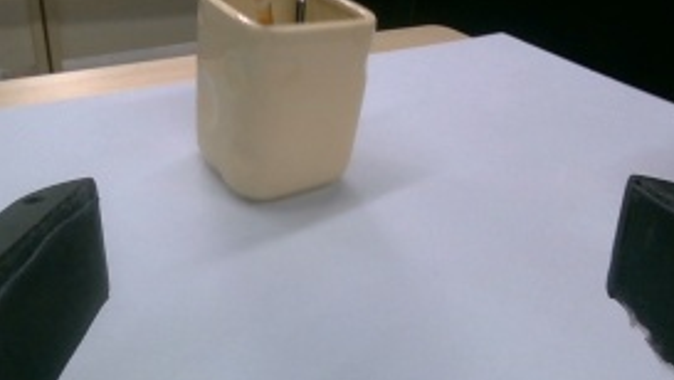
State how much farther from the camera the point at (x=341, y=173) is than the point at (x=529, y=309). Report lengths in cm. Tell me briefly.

Estimated 6.0 cm.

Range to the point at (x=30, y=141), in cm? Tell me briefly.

It's about 33.4 cm away.

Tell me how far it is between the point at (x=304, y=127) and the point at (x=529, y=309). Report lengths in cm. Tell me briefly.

It comes to 15.0 cm.

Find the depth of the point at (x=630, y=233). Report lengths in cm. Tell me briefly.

Roughly 9.3 cm from the viewpoint.

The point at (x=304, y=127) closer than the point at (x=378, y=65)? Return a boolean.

True

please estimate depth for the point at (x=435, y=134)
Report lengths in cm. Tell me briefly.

Looks like 42.8 cm.

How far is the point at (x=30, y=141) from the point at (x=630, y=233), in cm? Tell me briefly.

Close to 34.9 cm.

